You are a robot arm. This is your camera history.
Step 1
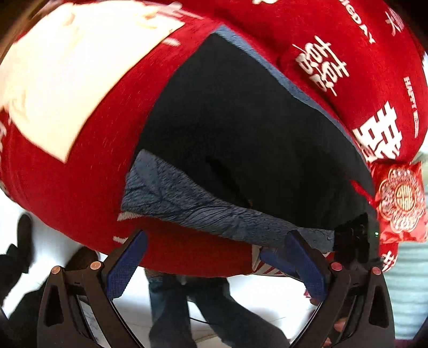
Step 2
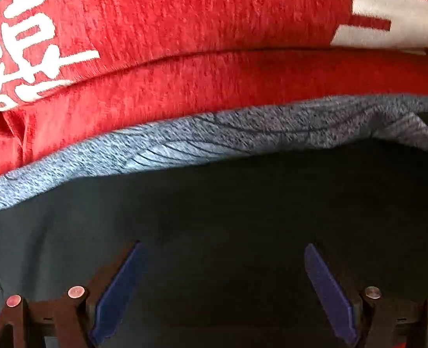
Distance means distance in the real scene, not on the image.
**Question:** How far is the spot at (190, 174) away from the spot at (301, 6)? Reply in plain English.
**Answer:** The distance from the spot at (190, 174) to the spot at (301, 6) is 14.8 centimetres.

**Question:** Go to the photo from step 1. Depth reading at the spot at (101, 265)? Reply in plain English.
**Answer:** The depth of the spot at (101, 265) is 6.3 centimetres.

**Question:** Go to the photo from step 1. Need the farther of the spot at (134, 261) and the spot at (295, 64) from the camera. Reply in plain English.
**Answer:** Between the spot at (134, 261) and the spot at (295, 64), the greater distance from the camera belongs to the spot at (295, 64).

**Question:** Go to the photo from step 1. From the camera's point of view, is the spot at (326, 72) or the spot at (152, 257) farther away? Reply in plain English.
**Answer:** Depth comparison of the spot at (152, 257) and the spot at (326, 72): the farther is the spot at (326, 72).

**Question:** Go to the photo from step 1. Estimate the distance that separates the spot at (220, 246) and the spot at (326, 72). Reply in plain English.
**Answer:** Measured in 3D, the distance from the spot at (220, 246) to the spot at (326, 72) is 47.9 centimetres.

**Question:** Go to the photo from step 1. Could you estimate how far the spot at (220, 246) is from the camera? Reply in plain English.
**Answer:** The depth of the spot at (220, 246) is 16.9 centimetres.

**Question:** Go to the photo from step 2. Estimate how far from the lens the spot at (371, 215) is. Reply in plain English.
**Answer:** The depth at the spot at (371, 215) is 13.6 centimetres.

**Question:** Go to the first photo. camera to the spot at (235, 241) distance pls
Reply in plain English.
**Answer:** In camera coordinates, the spot at (235, 241) has a depth of 17.5 centimetres.

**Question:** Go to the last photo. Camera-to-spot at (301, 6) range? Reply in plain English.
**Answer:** The z-distance from the camera to the spot at (301, 6) is 13.6 centimetres.

